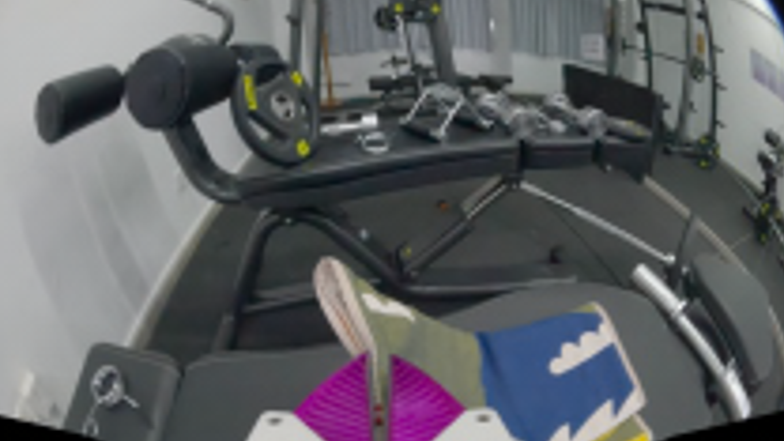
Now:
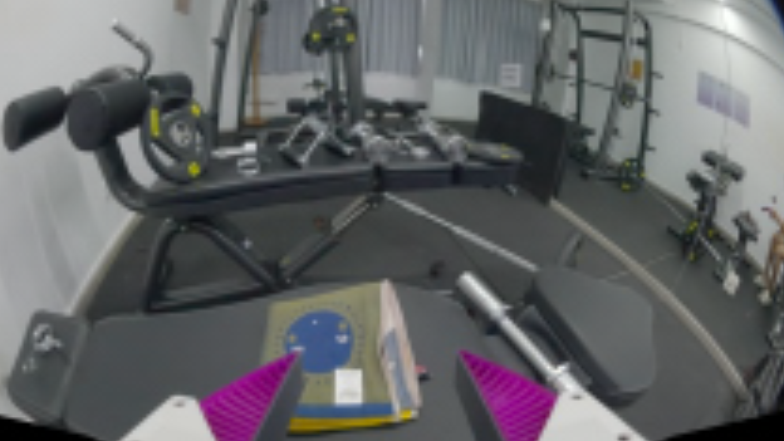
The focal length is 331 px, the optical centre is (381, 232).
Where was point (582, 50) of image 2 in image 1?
[647, 23]
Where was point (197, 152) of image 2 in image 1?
[305, 129]
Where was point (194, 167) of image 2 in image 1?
[303, 146]
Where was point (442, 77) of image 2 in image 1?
[518, 51]
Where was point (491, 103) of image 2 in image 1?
[577, 77]
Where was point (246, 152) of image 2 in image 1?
[366, 127]
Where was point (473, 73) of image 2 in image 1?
[546, 47]
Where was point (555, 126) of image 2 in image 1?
[645, 100]
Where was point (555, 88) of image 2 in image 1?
[628, 61]
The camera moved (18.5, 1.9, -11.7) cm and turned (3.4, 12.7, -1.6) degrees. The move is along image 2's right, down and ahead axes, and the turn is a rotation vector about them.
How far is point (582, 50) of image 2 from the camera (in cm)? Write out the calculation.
In image 1: (647, 23)
Lens distortion: too large to triangulate
Depth ≈ 381.2 cm
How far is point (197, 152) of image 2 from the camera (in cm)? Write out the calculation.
In image 1: (305, 129)
Lens distortion: too large to triangulate
Depth ≈ 80.4 cm
